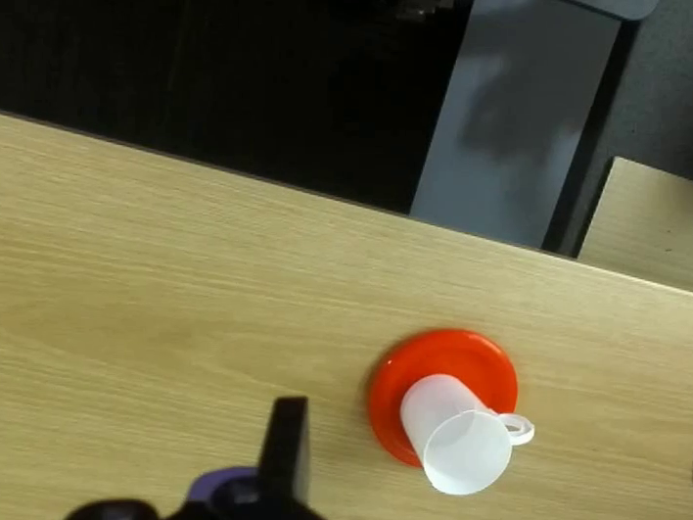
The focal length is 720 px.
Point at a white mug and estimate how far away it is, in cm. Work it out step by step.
Location: (464, 438)
Opposite edges: (401, 407), (505, 467)
Apparent size = sqrt((505 - 401)^2 + (467 - 407)^2) = 120 px
Real size: about 9.9 cm
Distance from the camera = focal length * real size / apparent size = 720 * 9.9 / 120 = 59.4 cm
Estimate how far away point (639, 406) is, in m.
0.69
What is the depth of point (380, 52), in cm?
119.6
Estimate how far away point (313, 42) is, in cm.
116.9
